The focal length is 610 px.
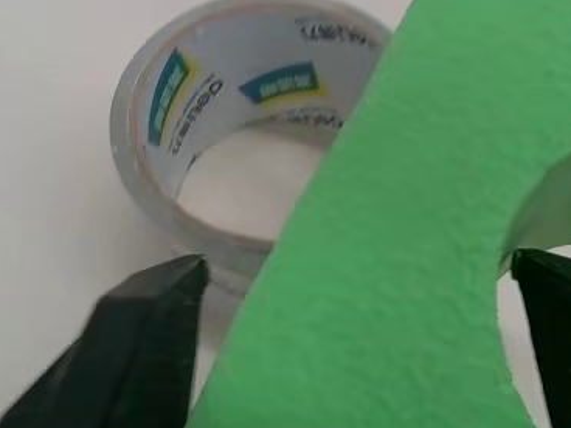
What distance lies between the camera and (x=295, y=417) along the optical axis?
0.070 meters

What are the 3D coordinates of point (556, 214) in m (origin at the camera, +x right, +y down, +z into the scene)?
(0.045, 0.000, 0.099)

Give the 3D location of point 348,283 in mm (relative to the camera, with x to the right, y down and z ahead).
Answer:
(8, 9, 79)

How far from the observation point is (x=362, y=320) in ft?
0.248

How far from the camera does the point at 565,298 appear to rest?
0.079 metres

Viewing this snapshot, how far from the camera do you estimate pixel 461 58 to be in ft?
0.302

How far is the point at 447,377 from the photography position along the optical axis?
0.070 metres

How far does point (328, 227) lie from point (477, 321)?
23 millimetres

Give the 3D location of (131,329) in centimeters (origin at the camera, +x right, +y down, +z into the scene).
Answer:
(-1.8, 1.4, 7.3)

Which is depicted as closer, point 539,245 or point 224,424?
point 224,424

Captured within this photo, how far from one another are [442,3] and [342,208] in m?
0.040

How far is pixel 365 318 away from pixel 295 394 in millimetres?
13

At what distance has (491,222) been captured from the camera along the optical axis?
0.078m

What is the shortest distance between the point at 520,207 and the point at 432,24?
34 millimetres

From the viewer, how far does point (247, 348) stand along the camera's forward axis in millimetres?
76

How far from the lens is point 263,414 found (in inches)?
2.79

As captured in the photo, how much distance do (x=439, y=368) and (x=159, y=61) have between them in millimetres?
110

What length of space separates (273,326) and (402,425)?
20 millimetres

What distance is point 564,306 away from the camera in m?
0.079
